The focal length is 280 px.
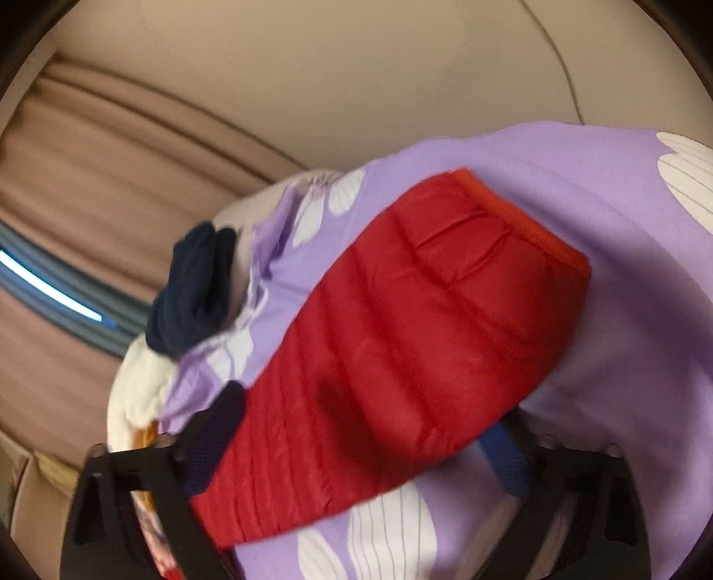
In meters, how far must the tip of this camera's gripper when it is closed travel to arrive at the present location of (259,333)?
0.278

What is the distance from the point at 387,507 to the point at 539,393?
0.111 meters

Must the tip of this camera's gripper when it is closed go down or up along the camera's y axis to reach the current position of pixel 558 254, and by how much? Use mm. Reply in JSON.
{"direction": "up", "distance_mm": 57}

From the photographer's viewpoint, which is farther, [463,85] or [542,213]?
[463,85]

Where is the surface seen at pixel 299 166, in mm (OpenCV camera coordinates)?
(-273, -671, 1184)

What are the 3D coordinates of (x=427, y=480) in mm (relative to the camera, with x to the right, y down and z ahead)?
(38, 93, 123)

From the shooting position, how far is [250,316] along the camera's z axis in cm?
41.5

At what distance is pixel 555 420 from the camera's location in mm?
90

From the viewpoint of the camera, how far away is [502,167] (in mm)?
138

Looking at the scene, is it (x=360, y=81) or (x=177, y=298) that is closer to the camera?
(x=177, y=298)

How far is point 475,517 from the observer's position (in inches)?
3.69

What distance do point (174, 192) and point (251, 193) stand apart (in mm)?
368

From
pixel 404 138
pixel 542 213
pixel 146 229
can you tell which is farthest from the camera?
pixel 146 229

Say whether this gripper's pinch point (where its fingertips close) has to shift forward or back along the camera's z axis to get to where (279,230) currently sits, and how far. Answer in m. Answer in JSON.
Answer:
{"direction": "forward", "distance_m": 0.252}

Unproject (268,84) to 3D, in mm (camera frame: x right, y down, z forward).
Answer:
(-290, -727, 650)

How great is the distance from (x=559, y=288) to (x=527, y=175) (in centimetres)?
7.8

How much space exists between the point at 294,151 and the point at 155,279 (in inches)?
34.30

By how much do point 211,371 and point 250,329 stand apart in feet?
0.481

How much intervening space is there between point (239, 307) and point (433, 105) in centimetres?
61.9

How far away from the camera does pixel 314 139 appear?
3.036 feet

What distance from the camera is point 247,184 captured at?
3.645ft

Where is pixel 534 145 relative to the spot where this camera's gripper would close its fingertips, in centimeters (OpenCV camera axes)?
(12.3, -14.9, 0.9)

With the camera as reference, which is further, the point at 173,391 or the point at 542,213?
the point at 173,391

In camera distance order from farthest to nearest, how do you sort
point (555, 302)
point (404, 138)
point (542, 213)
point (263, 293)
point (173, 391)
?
point (404, 138) > point (173, 391) > point (263, 293) > point (542, 213) > point (555, 302)

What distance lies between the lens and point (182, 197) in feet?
3.213

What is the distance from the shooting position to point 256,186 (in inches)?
44.61

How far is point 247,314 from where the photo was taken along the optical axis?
0.416 metres
